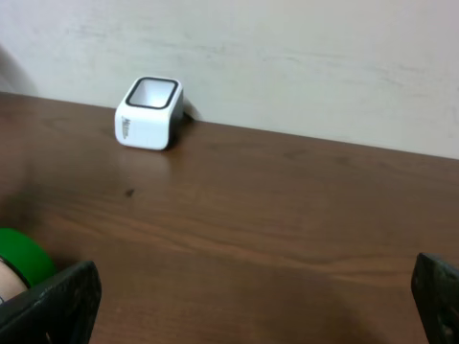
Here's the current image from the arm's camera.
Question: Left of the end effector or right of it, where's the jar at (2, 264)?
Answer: left

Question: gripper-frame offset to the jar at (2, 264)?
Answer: 17.3 cm left / 7.7 cm down / 9.5 cm forward

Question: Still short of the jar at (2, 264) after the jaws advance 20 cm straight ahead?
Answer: no

